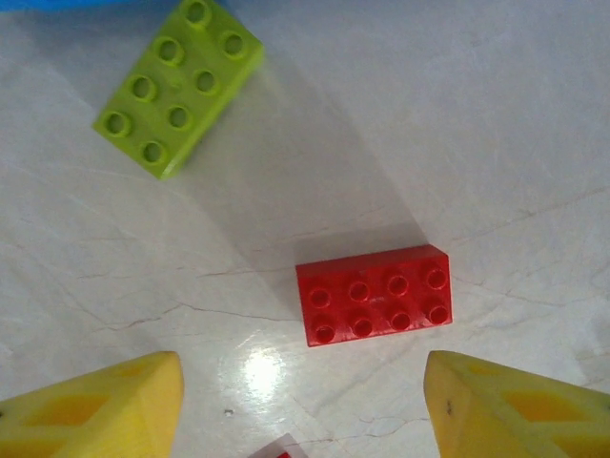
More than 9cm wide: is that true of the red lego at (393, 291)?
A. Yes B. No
B
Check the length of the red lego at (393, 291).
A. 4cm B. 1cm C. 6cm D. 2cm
C
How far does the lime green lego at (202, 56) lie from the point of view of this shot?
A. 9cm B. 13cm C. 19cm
B
